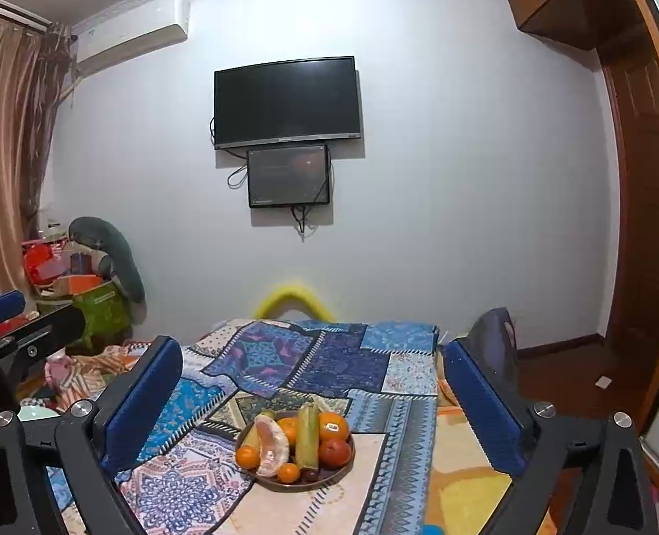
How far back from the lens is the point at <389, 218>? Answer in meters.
1.55 metres
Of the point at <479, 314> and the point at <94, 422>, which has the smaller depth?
the point at <94, 422>
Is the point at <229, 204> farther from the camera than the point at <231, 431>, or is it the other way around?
the point at <229, 204>
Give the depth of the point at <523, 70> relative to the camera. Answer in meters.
1.35 metres
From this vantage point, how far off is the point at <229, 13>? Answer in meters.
1.34 metres
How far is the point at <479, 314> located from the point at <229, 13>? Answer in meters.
2.22 metres
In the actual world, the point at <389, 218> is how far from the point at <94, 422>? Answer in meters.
1.56 metres
